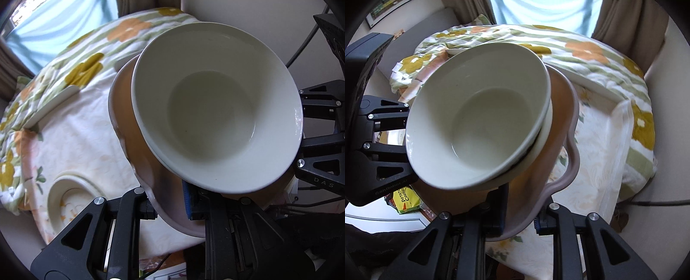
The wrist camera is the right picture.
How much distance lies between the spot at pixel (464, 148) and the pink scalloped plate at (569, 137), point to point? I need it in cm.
8.9 centimetres
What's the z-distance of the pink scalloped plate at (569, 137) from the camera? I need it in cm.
8.4 centimetres
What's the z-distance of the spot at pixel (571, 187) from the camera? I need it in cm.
18.4 centimetres
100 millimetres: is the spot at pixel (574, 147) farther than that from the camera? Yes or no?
no
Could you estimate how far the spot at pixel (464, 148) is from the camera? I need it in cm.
11.5 centimetres
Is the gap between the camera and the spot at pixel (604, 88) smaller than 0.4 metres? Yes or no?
yes
